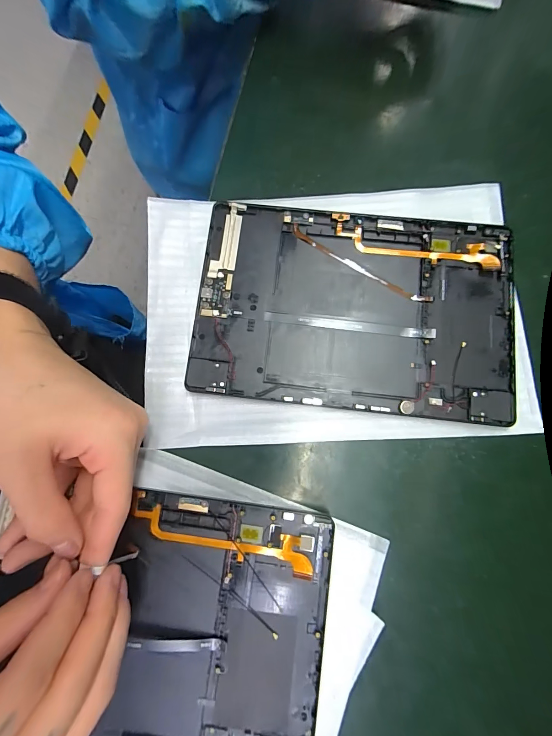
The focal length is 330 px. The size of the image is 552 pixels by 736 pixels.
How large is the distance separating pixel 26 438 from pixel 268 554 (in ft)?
0.512

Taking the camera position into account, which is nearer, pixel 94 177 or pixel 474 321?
pixel 474 321

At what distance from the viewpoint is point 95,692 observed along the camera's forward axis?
163 mm

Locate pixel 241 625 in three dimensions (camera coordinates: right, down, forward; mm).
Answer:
(-22, 163, 211)

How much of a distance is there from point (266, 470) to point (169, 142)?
52.7 centimetres

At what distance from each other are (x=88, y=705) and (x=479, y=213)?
0.396 meters

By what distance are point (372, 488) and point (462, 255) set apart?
0.192m

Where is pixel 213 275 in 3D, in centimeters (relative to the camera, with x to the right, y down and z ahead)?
(-5.0, -7.3, 26.4)

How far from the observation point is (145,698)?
205mm

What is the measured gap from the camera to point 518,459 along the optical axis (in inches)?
9.26

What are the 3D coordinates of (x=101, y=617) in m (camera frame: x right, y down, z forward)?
(-0.088, 0.126, 0.169)

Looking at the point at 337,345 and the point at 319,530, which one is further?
the point at 337,345

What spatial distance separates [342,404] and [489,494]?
11.9cm

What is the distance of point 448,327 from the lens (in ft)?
0.825

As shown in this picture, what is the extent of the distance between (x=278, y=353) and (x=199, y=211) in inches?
5.37

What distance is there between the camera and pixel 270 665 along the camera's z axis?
0.208 m

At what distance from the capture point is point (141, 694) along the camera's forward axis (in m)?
0.205

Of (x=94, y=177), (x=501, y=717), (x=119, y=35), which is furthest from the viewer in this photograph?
(x=94, y=177)

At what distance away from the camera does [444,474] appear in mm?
237

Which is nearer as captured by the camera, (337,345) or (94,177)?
(337,345)

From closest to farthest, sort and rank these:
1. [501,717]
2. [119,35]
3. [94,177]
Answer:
[501,717]
[119,35]
[94,177]

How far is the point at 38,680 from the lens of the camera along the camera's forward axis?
0.140 metres

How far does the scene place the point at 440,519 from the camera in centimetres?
23.1
